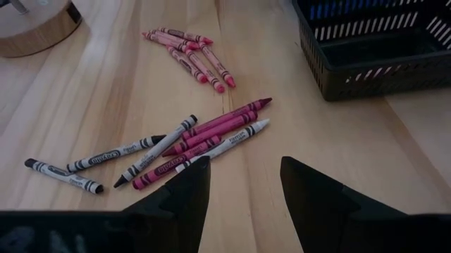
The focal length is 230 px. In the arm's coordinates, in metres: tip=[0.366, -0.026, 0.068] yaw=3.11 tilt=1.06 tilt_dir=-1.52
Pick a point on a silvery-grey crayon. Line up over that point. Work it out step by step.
Silvery-grey crayon: at (248, 132)
Where the gripper would land: (255, 217)
Gap right in the picture ≈ 0.000 m
Gap up in the picture ≈ 0.068 m
Picture right, in the arm's axes = (cos(yaw), sin(yaw)) = (cos(3.11), sin(3.11)) = (-1.000, 0.032)
Picture up, in the arm's axes = (-sin(yaw), cos(yaw)) = (-0.032, -1.000)
Move = gap right × picture right + gap up × picture up = 0.000 × (-1.000, 0.032) + 0.068 × (-0.032, -1.000) = (-0.002, -0.068) m
New position = tip + move = (0.366, -0.026) + (-0.002, -0.068) = (0.364, -0.094) m
Distance to move = √((-0.002)² + (-0.068)²) = 0.068 m
Lined up to begin with (within 0.02 m)? 0.068 ≥ 0.02, so no
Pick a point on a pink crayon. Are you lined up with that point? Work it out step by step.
Pink crayon: at (157, 173)
Where the gripper would land: (255, 217)
Gap right in the picture ≈ -0.076 m
Gap up in the picture ≈ 0.036 m
Picture right, in the arm's axes = (cos(yaw), sin(yaw)) = (cos(3.11), sin(3.11)) = (-1.000, 0.032)
Picture up, in the arm's axes = (-sin(yaw), cos(yaw)) = (-0.032, -1.000)
Move = gap right × picture right + gap up × picture up = -0.076 × (-1.000, 0.032) + 0.036 × (-0.032, -1.000) = (0.075, -0.038) m
New position = tip + move = (0.366, -0.026) + (0.075, -0.038) = (0.441, -0.064) m
Distance to move = √(0.075² + (-0.038)²) = 0.084 m
Lined up (within 0.02 m)? 0.084 ≥ 0.02, so no
